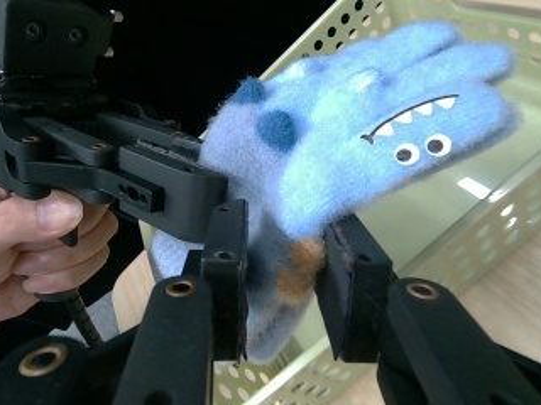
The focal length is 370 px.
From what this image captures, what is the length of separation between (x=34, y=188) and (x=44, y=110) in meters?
0.041

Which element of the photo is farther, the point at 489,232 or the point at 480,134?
the point at 489,232

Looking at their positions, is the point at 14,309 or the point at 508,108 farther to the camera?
the point at 14,309

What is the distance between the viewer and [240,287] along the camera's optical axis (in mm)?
70

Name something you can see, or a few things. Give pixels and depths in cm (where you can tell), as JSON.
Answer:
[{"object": "gloves", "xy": [376, 118], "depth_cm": 8.7}, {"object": "perforated basket", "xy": [528, 194]}]

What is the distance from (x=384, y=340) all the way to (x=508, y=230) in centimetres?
16.2

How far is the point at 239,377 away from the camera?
218mm

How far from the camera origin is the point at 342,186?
0.276ft

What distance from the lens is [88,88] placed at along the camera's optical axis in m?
0.175

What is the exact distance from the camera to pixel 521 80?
0.269 m

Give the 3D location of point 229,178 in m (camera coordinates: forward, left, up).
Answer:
(0.126, 0.014, 0.008)

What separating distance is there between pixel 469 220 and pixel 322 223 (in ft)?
0.342

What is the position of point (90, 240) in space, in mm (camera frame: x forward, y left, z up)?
(184, 93, -20)

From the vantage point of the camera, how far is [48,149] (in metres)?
0.124

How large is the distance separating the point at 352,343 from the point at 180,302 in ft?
0.118

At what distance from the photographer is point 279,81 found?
0.123 m

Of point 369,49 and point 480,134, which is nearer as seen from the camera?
point 480,134

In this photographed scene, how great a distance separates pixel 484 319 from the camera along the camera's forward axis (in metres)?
0.212
